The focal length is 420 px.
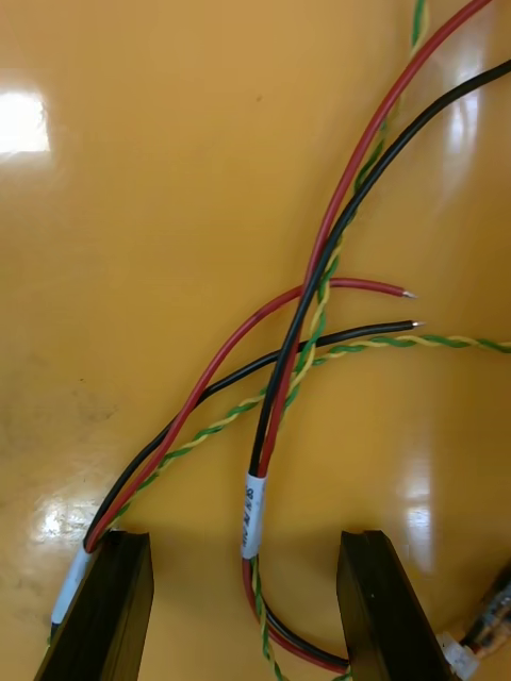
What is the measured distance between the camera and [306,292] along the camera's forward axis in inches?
3.20

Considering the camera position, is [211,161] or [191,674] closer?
[211,161]

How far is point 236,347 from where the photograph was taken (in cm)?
9.0

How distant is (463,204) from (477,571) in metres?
0.089

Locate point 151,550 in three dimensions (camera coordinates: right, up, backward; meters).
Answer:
(-0.024, -0.053, -0.104)

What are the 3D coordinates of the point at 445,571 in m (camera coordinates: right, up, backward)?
(0.050, -0.058, -0.104)

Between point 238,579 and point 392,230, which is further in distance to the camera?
point 238,579

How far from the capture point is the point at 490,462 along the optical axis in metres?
0.096

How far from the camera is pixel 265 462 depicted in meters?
0.090

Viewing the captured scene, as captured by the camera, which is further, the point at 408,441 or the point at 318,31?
the point at 408,441

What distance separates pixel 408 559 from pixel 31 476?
0.094 meters

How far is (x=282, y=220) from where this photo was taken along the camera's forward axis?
0.083 meters

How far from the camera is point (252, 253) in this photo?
85mm

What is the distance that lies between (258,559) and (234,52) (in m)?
0.108

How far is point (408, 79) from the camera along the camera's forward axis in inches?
2.84

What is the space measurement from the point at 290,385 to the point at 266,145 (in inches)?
1.86

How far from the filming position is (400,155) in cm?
8.0

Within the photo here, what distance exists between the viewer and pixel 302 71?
0.076 metres

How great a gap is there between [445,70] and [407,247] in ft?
0.105

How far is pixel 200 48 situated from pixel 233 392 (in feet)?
0.219

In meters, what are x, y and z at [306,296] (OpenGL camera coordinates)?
(0.011, 0.008, -0.081)
